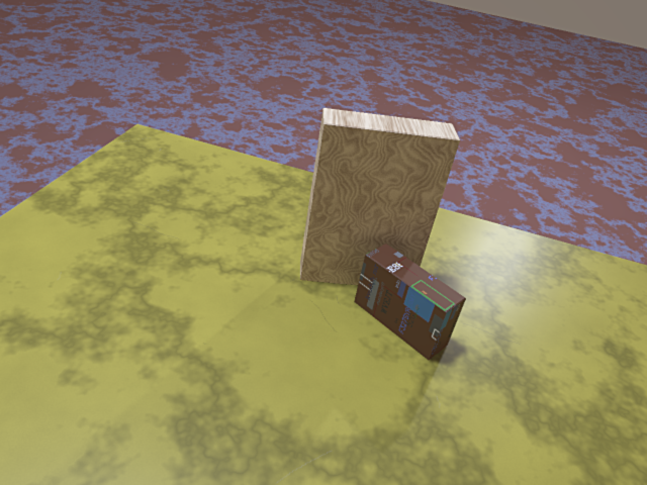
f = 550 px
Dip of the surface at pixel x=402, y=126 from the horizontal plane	0°
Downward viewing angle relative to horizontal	37°
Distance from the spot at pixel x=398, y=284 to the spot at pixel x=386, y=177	8.4 centimeters
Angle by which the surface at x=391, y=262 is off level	0°
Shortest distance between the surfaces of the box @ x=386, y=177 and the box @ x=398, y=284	0.5 centimeters
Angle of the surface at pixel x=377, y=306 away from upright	0°
